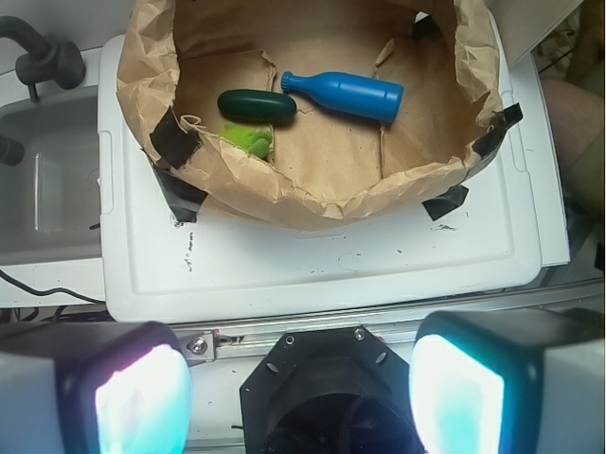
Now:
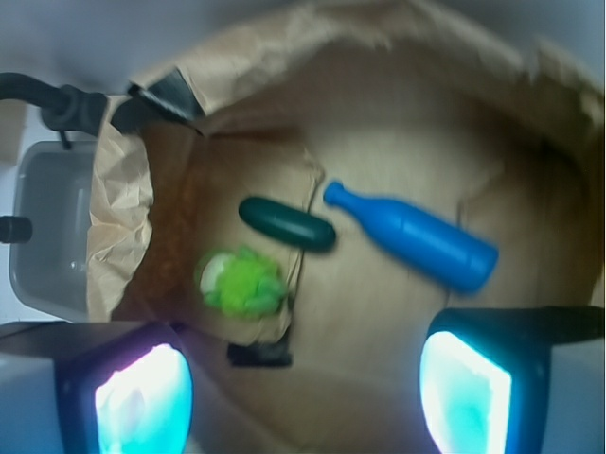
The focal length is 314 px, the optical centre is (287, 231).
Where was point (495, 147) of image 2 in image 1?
[385, 38]
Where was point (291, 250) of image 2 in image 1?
[264, 126]
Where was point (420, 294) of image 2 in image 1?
[361, 139]
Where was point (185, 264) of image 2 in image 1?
hidden
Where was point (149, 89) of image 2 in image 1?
out of view
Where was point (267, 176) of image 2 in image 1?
[234, 80]
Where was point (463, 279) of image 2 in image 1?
[385, 107]
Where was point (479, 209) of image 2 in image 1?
[384, 77]
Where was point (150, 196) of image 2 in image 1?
[173, 51]
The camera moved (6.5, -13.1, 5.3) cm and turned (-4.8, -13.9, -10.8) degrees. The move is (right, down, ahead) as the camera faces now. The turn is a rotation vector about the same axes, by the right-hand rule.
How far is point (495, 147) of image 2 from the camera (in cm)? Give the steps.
Match in image 1: (385, 38)
Lens distortion: too large to triangulate
Depth by eye ≈ 19.2 cm
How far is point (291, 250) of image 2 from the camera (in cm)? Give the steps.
Match in image 1: (264, 126)
Lens distortion: small
Corrected for the turn = (264, 126) rotated by (4.8, 13.9, 10.8) degrees = (365, 98)
Parallax in y = 98 - 250 = -152 px
Pixels from centre = 98 - 231 = -133 px
Depth = (focal length · move down - pixels from centre · move ahead) / parallax = (314 · (-13.1) - (-133) · 5.3) / (-152) = (-4113.4 - (-704.9)) / (-152) = -3408.5 / (-152) = 22.4 cm
